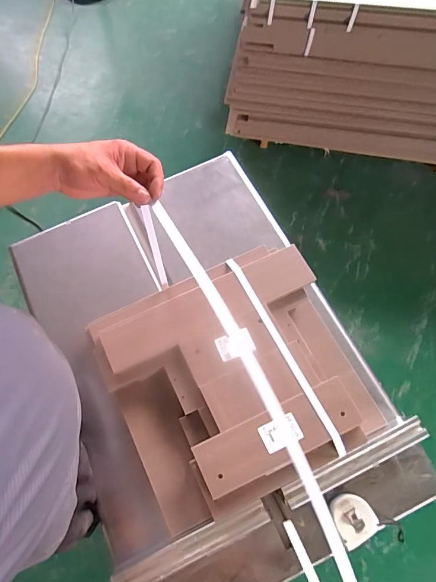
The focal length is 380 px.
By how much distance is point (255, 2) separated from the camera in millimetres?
1373

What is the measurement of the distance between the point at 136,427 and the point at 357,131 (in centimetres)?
172.5

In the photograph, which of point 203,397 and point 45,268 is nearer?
point 203,397

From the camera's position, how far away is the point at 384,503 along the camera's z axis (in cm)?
69.4

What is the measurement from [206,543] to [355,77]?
166.3 cm

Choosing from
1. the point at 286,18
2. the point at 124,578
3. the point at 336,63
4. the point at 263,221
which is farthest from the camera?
the point at 336,63

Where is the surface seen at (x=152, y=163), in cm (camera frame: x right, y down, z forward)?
(-8.2, -15.5, 45.4)

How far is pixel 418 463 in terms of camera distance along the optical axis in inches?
28.20

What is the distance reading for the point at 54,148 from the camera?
424mm

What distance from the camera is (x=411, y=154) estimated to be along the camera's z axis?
197.2 cm

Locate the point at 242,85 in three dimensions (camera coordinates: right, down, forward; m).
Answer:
(0.094, -0.871, 1.633)

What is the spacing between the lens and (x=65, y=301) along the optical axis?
74.9 cm

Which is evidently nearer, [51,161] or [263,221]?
[51,161]

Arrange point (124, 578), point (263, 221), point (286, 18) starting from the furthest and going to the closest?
1. point (286, 18)
2. point (263, 221)
3. point (124, 578)

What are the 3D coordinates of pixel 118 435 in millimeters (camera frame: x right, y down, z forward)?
(-189, 268, 692)

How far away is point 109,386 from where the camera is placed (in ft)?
2.136

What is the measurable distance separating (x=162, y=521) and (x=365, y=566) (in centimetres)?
123.7

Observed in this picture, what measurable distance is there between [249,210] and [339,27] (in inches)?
36.68

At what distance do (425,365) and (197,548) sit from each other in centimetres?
139.5

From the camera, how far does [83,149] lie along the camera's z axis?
0.437 m

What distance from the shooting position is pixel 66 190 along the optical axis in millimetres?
459

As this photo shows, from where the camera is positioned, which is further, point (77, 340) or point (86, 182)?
point (77, 340)

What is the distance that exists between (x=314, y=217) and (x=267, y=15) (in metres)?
0.817
